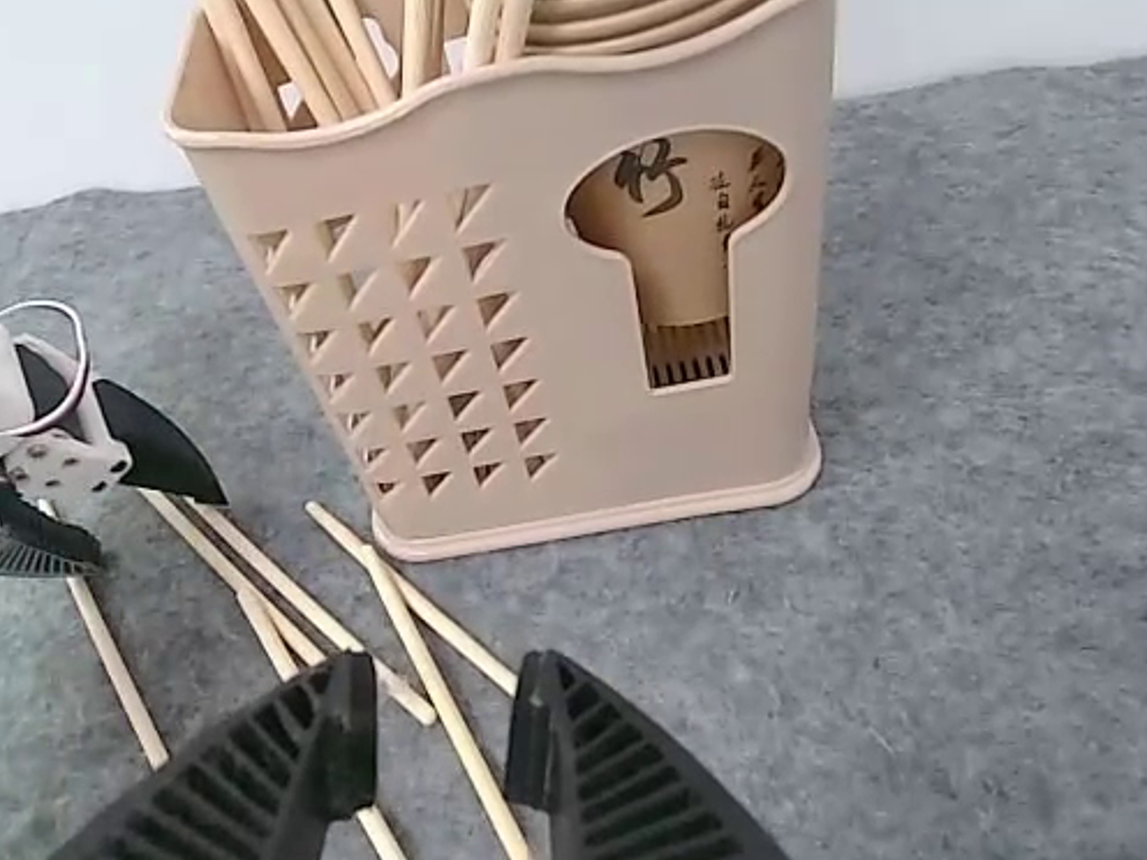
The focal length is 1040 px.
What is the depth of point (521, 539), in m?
0.327
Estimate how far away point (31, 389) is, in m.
0.299
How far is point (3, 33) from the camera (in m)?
0.466
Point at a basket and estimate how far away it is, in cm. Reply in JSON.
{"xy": [572, 304], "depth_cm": 25.5}
